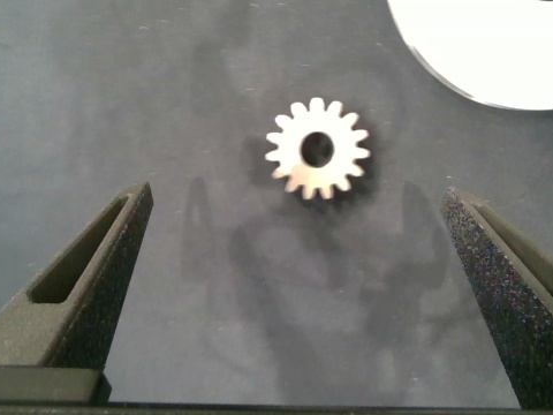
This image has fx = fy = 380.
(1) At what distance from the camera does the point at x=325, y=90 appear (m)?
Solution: Roughly 0.175 meters.
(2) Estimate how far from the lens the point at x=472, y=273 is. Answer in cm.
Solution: Around 10.7 centimeters.
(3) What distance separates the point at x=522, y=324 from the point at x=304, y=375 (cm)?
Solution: 14.0 centimeters or so.
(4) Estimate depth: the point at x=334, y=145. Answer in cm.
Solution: Around 15.6 centimeters.
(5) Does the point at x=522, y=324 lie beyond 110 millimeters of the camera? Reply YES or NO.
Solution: NO
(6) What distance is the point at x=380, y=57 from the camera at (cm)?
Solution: Its depth is about 17.2 centimeters.
